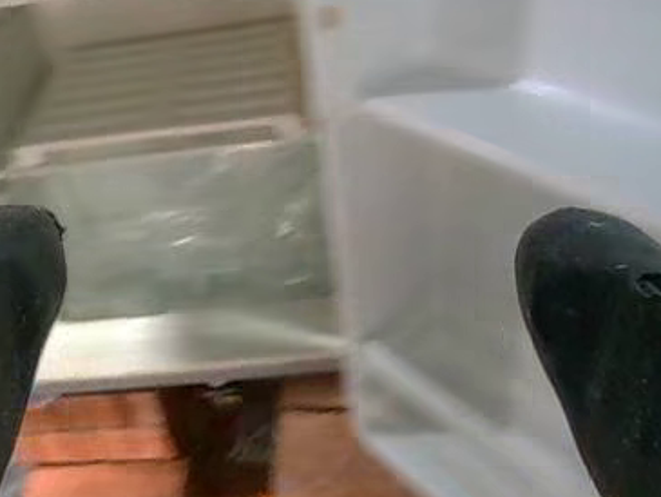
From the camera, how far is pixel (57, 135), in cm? Approximately 76.1 centimeters.
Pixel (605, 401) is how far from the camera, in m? Somewhere near 0.086 meters.
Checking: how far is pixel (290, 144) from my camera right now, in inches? I'd estimate 29.7 inches.
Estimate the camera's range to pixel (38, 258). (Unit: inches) Close to 3.6 inches.
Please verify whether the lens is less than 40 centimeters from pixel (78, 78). No
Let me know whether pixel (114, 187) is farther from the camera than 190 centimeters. No
